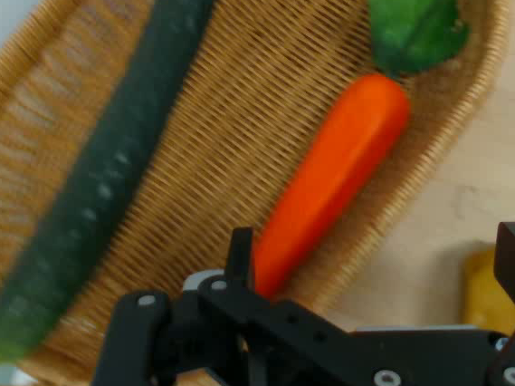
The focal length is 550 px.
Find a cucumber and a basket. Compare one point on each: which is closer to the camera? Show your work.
Cucumber: at (113, 168), depth ≈ 29.5 cm
Basket: at (265, 78), depth ≈ 38.4 cm
Depths: 29.5 < 38.4
Answer: cucumber
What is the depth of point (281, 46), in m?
0.388
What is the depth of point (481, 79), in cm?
27.9
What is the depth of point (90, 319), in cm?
36.0
